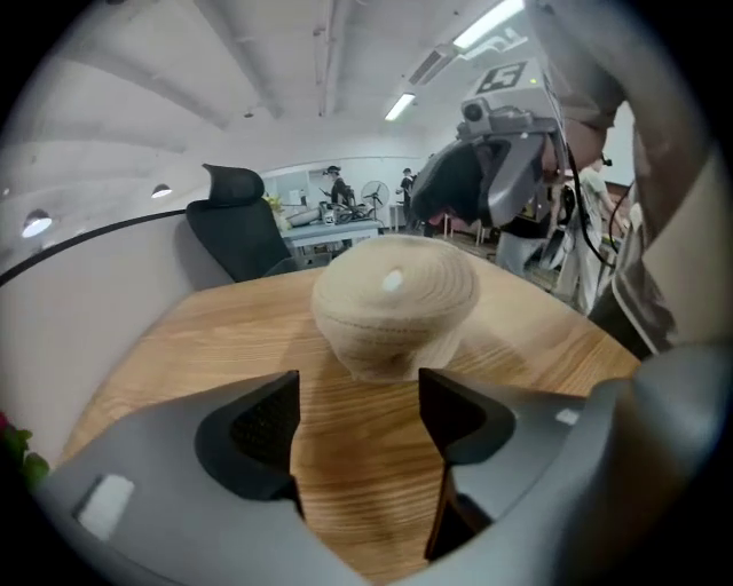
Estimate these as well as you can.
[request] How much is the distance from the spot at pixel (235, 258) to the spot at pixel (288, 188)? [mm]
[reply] 5304 mm
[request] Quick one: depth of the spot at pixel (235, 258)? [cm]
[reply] 53.2 cm
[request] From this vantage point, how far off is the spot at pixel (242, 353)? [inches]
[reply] 7.4 in
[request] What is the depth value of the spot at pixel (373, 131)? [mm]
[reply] 3903 mm
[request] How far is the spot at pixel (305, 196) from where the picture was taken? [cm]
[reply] 452.8 cm
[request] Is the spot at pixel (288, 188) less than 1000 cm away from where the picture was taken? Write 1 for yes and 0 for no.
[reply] 1
